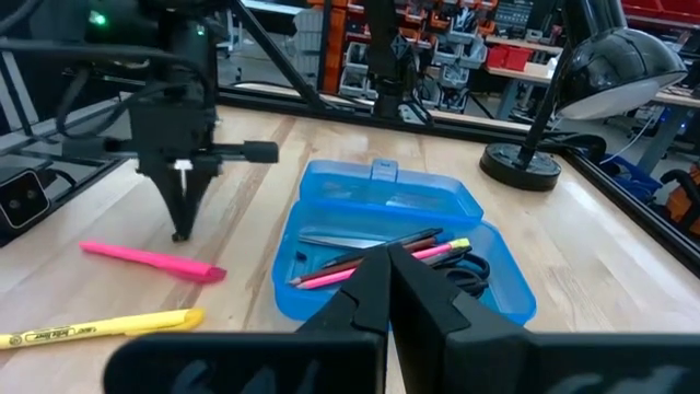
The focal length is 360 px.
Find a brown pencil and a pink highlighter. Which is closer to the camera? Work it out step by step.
Brown pencil: pixel (423, 244), depth ≈ 36.1 cm
Pink highlighter: pixel (190, 269), depth ≈ 30.3 cm
Depths: 30.3 < 36.1
Closer to the camera: pink highlighter
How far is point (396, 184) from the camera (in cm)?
48.4
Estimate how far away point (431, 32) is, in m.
2.044
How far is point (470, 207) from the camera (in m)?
0.446
